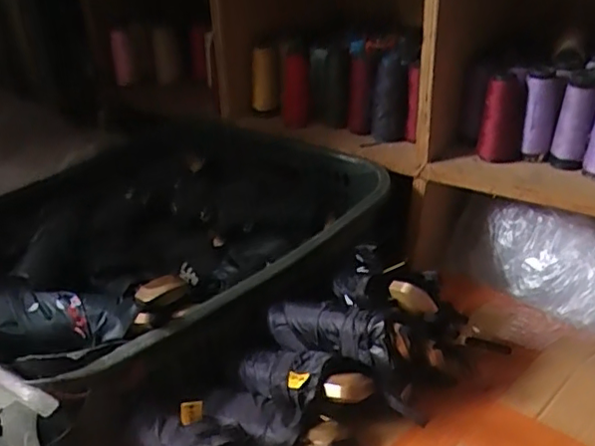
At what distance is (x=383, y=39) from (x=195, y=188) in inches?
14.92

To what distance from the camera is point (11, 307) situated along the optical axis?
1.721 ft

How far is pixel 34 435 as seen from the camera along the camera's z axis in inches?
18.82

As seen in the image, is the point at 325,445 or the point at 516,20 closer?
the point at 325,445

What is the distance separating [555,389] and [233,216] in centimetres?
45.2

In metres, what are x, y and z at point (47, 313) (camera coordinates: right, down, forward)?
(-0.218, 0.079, 0.525)

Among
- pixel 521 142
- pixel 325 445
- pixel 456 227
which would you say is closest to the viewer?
pixel 325 445

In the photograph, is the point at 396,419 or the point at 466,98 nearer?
the point at 396,419

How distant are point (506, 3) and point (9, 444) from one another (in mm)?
769

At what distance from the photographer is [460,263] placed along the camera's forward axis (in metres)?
0.90

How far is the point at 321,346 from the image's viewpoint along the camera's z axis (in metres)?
0.55

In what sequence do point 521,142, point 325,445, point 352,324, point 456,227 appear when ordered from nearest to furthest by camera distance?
point 325,445, point 352,324, point 521,142, point 456,227

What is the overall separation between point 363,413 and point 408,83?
48.1cm

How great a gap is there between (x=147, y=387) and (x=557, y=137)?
1.874ft

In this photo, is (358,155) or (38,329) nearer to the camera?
(38,329)

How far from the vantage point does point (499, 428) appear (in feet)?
1.77

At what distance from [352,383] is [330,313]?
78 mm

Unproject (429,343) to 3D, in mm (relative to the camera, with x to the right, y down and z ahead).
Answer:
(129, 118, 578)

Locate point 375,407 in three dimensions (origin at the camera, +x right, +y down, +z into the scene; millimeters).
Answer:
(71, 168, 538)

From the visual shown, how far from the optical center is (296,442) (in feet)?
1.63

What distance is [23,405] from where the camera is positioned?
1.552ft

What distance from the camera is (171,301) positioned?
1.986ft

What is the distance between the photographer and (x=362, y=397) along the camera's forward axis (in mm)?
509
